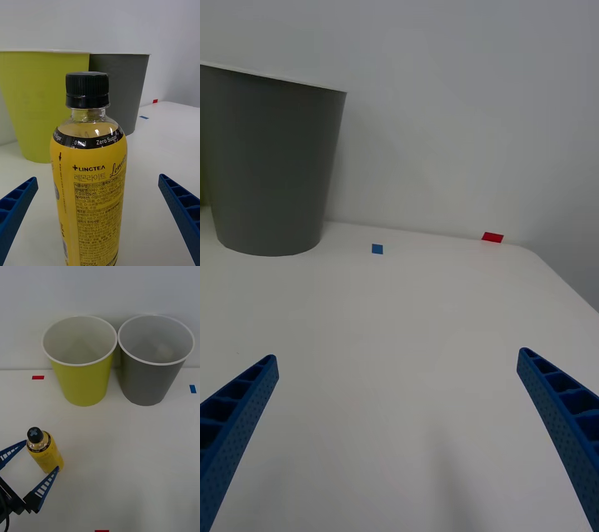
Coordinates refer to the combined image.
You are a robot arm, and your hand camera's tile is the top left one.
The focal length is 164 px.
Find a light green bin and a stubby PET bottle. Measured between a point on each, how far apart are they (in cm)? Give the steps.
Light green bin: pixel (39, 104), depth: about 30.3 cm
Stubby PET bottle: pixel (89, 182), depth: about 11.2 cm
Gap in the image plane: about 13.8 cm
Depth gap = 30.3 - 11.2 = 19.1 cm
Distance = sqrt(gap in the image plane^2 + depth gap^2) = sqrt(13.8^2 + 19.1^2) = 23.6 cm
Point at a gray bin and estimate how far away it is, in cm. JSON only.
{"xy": [122, 89], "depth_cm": 42.5}
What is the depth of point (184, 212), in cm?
9.5
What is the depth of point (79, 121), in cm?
11.2
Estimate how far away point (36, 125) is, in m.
0.326
